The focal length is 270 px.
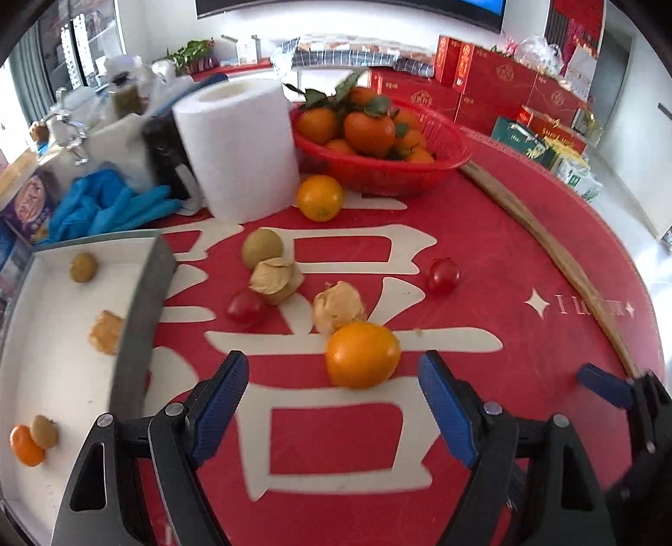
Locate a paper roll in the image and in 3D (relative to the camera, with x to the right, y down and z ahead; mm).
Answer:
(239, 149), at (-62, -80, 151)

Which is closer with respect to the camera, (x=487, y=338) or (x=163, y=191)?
(x=487, y=338)

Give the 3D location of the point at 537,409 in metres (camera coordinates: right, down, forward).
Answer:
(0.133, 0.087, 0.120)

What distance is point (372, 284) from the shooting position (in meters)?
0.171

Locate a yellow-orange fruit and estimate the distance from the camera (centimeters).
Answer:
[362, 355], 11.6 centimeters

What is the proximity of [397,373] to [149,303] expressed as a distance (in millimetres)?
157

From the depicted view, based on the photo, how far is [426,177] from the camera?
0.612ft

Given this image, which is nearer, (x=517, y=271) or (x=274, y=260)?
(x=274, y=260)

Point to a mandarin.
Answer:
(25, 444)

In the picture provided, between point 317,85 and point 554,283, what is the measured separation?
1.489 metres

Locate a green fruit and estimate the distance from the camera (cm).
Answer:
(261, 248), 15.8 cm

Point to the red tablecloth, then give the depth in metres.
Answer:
[490, 232], 0.205 metres

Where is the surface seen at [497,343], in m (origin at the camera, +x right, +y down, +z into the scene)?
(0.107, 0.045, 0.147)

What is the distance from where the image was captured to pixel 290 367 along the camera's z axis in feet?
0.454

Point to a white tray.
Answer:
(49,379)

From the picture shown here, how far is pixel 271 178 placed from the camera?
18.0 centimetres

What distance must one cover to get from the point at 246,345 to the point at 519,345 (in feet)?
0.585

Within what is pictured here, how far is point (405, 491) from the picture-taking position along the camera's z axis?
9.9 cm

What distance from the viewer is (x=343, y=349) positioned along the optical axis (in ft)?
0.385

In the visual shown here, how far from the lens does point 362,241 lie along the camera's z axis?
19.1 cm

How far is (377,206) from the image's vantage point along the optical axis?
214 millimetres

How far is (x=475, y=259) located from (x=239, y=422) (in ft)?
0.640

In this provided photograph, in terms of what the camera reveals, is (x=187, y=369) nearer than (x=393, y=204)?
Yes
